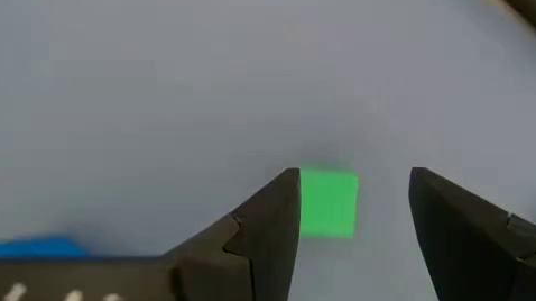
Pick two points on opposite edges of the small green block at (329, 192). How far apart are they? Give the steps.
Real size ≈ 2.8 cm
Endpoints: (328, 236), (330, 169)
Size in pixels = √((330 - 328)² + (236 - 169)²) = 67 px
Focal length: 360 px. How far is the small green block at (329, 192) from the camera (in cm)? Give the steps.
Depth = focal length · real size / size in pixels = 360 · 2.8 / 67 = 15.0 cm
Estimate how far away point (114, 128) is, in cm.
17.3
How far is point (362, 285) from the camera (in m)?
0.191
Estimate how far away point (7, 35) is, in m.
0.165
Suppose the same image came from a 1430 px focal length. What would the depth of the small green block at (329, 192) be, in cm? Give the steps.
Depth = focal length · real size / size in pixels = 1430 · 2.8 / 67 = 59.8 cm
